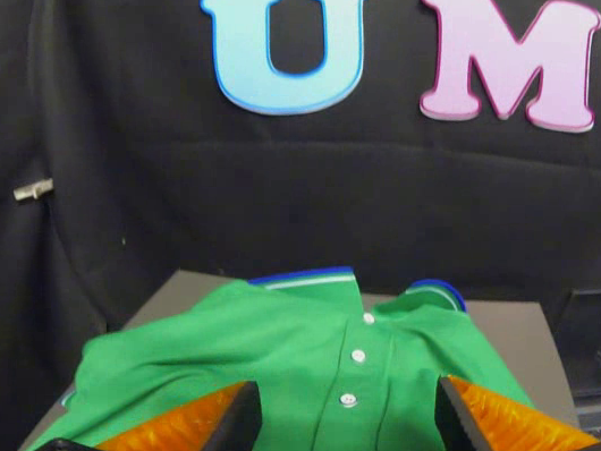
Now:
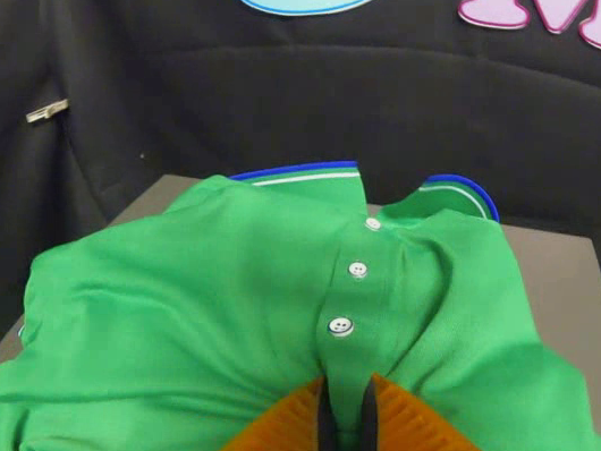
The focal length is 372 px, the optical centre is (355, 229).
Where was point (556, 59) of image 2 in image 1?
[505, 142]
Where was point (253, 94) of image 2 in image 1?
[235, 186]
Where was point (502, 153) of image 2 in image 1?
[462, 231]
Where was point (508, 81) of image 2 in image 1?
[463, 167]
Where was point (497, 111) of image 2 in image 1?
[455, 195]
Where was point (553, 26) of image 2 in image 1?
[502, 112]
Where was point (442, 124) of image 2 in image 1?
[407, 209]
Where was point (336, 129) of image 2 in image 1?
[313, 220]
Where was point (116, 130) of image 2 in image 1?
[100, 214]
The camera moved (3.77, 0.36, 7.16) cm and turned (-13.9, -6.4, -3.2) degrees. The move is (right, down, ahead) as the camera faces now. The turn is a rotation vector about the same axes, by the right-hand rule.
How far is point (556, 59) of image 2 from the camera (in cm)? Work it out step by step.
Match in image 1: (505, 142)
Lens distortion: too large to triangulate
Depth by eye ~ 50.6 cm
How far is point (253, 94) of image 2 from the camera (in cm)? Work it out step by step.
Match in image 1: (235, 186)
Lens distortion: too large to triangulate
Depth by eye ~ 66.2 cm
